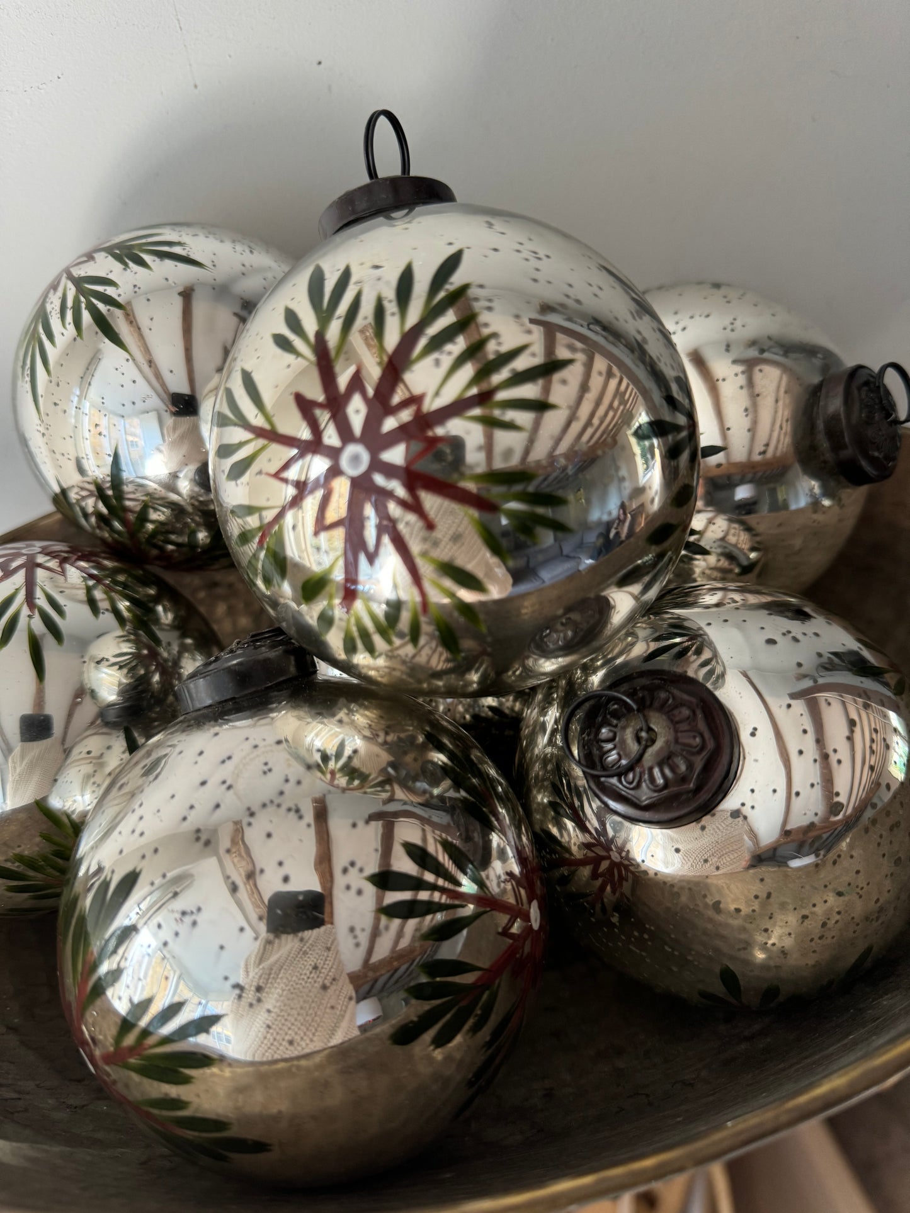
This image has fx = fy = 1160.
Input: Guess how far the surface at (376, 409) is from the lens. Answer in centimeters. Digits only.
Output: 21.7
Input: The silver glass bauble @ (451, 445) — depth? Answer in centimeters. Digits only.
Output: 21.4
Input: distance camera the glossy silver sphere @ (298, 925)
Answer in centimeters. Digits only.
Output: 22.3
